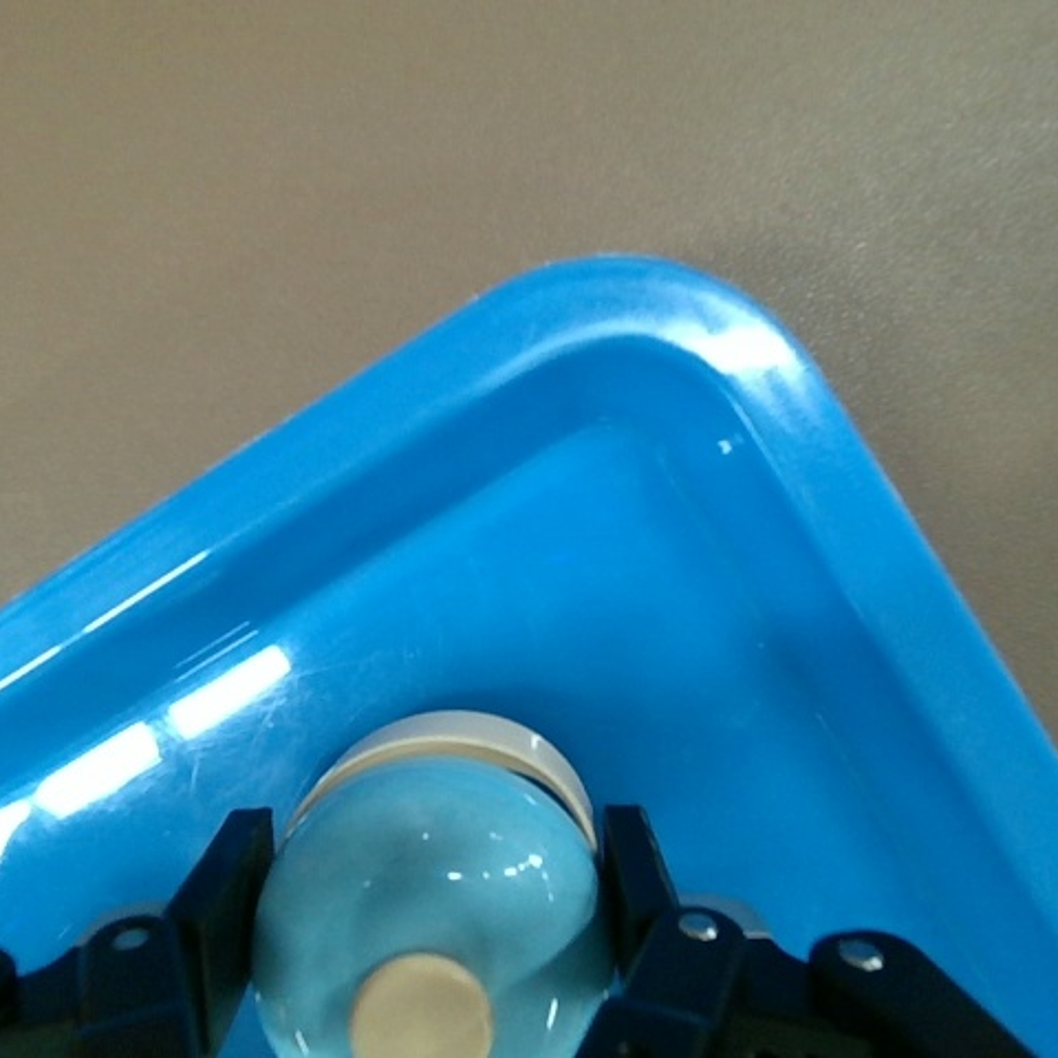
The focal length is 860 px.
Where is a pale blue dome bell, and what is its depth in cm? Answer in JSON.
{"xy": [433, 884], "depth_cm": 12.8}
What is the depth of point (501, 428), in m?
0.15
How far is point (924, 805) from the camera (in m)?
0.14
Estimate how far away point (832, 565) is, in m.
0.13
